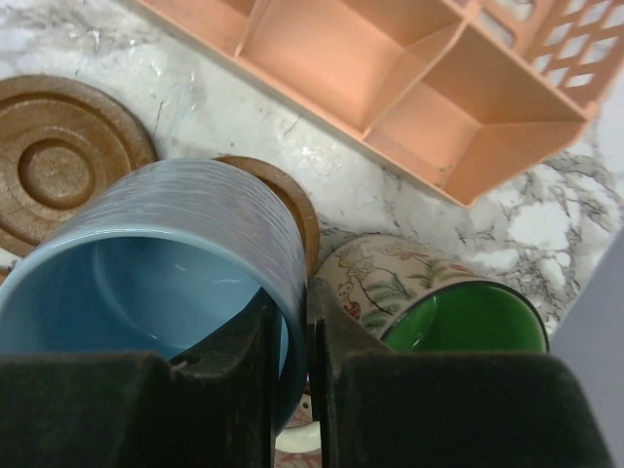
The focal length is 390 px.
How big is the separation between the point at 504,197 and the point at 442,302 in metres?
0.095

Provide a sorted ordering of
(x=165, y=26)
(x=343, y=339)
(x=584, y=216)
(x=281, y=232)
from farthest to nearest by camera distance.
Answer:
(x=584, y=216) → (x=165, y=26) → (x=281, y=232) → (x=343, y=339)

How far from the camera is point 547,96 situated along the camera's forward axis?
0.608 feet

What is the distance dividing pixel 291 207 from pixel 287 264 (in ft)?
0.430

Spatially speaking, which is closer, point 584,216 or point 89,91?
point 89,91

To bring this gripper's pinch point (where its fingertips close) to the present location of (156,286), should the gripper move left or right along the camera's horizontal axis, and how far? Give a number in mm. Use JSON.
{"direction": "left", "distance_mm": 64}

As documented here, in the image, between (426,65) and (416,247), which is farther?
(416,247)

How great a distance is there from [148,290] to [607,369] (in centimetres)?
39.4

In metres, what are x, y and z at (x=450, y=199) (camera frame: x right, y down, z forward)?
(0.084, -0.022, 0.234)

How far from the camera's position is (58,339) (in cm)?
13.0

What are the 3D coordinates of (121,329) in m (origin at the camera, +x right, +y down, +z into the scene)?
(-0.082, 0.039, 0.161)

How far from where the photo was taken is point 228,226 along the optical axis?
11.4 cm

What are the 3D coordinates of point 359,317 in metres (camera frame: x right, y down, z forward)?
(0.022, 0.039, 0.183)

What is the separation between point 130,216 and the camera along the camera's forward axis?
0.101 metres

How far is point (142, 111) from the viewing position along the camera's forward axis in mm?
228

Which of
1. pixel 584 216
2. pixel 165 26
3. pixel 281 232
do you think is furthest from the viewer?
pixel 584 216

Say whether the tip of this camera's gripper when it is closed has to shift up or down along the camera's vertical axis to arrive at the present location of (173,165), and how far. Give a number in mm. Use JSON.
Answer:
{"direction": "up", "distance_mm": 45}

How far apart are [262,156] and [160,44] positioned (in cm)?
8.6

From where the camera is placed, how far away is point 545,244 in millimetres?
305

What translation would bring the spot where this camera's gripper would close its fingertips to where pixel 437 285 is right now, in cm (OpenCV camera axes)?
(6.2, 0.4, 2.1)

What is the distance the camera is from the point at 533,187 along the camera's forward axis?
29.0 cm

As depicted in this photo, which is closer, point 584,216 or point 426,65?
point 426,65

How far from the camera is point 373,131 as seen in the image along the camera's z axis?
9.95 inches

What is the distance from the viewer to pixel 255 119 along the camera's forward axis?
0.791 ft

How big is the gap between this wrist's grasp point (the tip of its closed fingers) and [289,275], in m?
0.029

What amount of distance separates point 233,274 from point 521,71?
0.165 metres

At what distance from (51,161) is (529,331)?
0.906 feet
